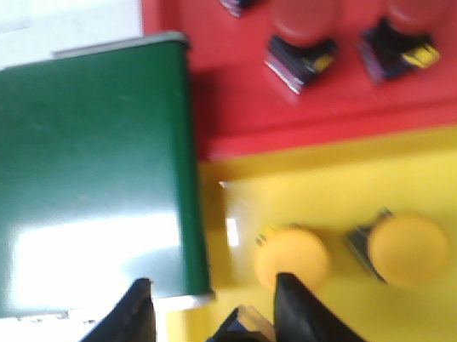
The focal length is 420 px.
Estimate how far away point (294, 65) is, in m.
0.261
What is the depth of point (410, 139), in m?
0.263
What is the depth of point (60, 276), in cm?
23.8
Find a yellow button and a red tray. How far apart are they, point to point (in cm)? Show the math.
Yellow button: at (409, 246), depth ≈ 20.7 cm
Red tray: at (248, 114), depth ≈ 29.9 cm
Difference in the image plane ≈ 10.8 cm
Depth difference = 29.9 - 20.7 = 9.2 cm
Total distance = √(difference in the image plane² + depth difference²) = √(10.8² + 9.2²) = 14.2 cm
